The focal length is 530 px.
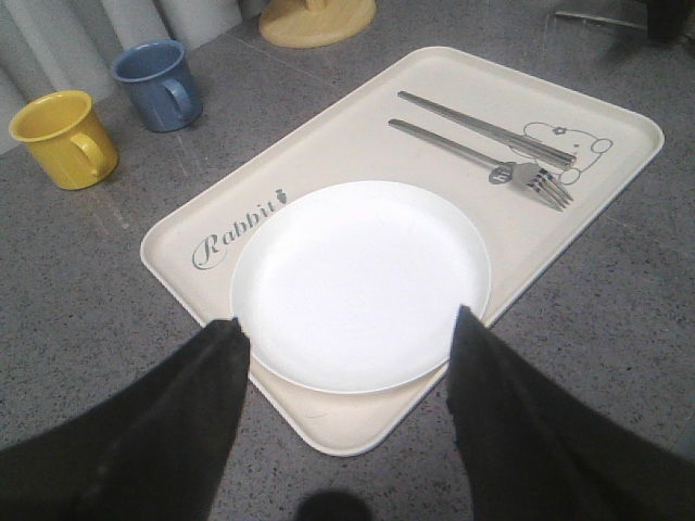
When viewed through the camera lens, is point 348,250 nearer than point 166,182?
Yes

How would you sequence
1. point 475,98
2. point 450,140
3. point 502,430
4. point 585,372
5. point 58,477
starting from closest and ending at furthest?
point 58,477 < point 502,430 < point 585,372 < point 450,140 < point 475,98

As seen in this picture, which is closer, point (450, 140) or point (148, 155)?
point (450, 140)

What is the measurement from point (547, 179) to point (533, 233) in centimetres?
6.0

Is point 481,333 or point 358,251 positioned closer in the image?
point 481,333

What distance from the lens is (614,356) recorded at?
0.330 meters

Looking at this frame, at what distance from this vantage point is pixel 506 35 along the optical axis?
589 mm

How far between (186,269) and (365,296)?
0.150 metres

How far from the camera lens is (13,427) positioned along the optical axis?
1.181ft

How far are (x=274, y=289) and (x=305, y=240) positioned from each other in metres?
0.050

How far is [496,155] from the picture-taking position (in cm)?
46.2

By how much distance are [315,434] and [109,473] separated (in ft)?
0.883

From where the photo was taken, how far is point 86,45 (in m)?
0.594

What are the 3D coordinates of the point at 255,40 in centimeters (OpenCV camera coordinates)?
(-11.6, -24.5, 66.9)

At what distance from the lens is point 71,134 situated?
47.5 centimetres

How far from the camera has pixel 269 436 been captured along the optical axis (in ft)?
1.074

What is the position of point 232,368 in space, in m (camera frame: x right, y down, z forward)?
(-0.024, 0.028, 0.112)

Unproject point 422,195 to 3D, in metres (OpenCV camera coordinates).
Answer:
(0.058, -0.032, 0.418)

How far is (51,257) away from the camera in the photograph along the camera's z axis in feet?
1.515

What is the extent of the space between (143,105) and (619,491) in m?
0.555

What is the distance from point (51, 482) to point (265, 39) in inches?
26.24

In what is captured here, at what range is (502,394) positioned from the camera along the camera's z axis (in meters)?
0.093

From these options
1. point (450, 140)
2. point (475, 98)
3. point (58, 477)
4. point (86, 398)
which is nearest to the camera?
point (58, 477)
